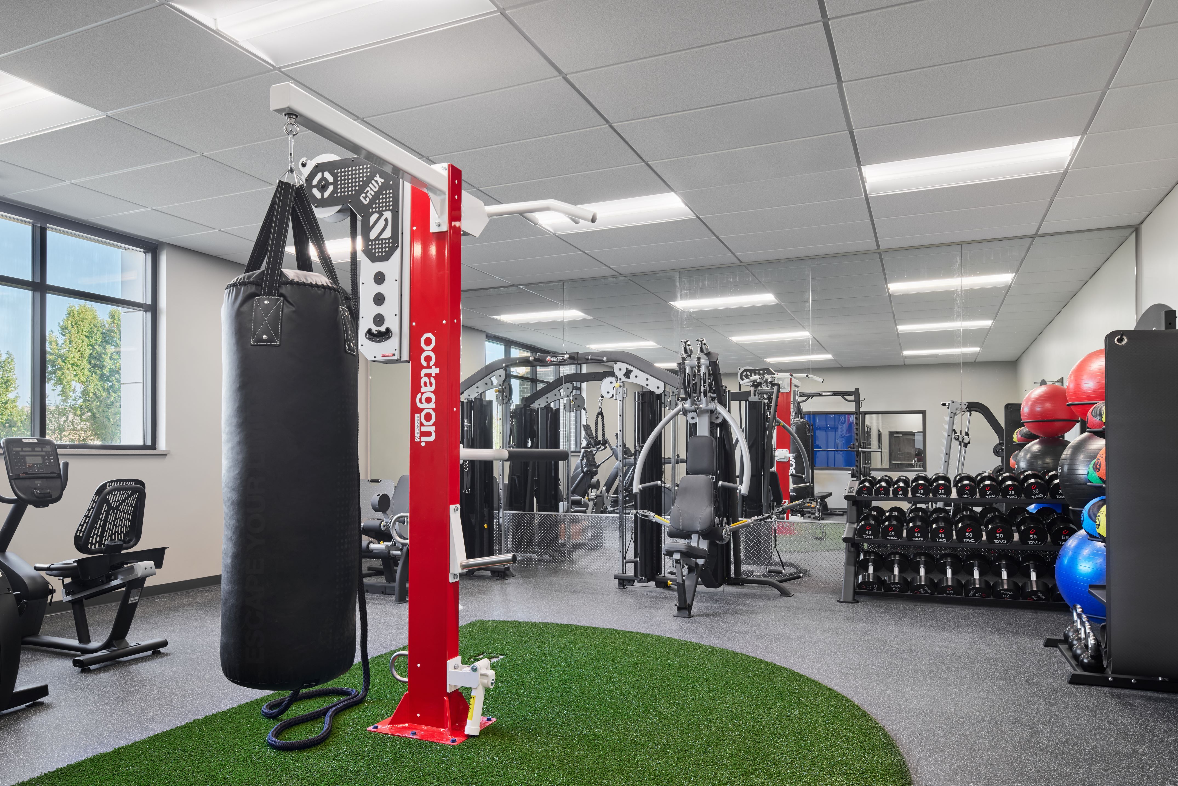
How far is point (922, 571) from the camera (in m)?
5.469
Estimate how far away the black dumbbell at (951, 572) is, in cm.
539.8
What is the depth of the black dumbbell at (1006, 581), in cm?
527.7
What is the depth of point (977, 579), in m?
5.355
